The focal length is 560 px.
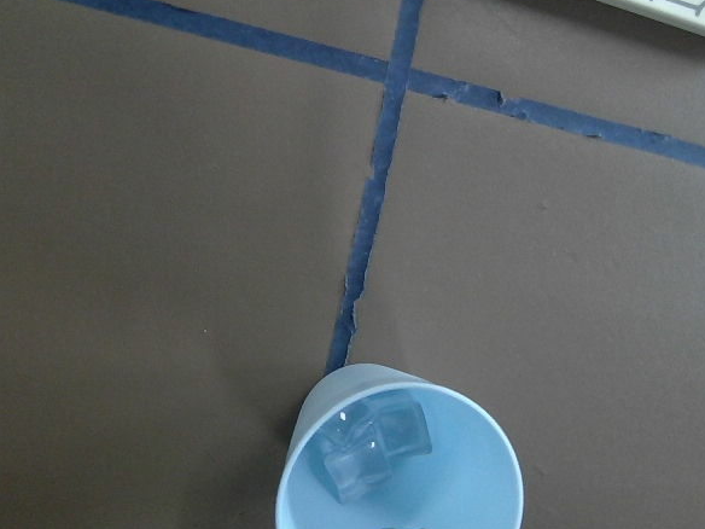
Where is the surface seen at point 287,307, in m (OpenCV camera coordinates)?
(-0.028, 0.019, 0.245)

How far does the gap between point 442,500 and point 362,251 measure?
0.351 feet

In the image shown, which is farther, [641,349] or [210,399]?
[641,349]

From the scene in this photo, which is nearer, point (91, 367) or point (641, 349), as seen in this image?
point (91, 367)

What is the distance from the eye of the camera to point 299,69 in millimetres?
243

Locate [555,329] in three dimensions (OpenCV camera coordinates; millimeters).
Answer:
(96, 30, 262)

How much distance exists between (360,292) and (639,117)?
0.157m

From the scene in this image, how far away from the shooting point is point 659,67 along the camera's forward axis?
26.6cm

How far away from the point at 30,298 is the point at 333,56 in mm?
162

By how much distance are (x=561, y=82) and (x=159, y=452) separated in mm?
244

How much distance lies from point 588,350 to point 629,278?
0.132 ft

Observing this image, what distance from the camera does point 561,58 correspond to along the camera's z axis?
259 mm

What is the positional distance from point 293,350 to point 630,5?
0.719 ft

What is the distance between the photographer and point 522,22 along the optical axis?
25.6cm

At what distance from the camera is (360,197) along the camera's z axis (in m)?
0.248

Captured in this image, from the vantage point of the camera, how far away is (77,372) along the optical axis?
0.770 feet

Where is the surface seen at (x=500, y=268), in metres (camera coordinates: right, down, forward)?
(0.068, 0.002, 0.258)

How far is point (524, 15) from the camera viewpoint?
256mm

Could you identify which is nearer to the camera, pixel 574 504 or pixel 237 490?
pixel 237 490

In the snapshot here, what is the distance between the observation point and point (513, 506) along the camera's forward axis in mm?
177

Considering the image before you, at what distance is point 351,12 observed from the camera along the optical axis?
0.807ft
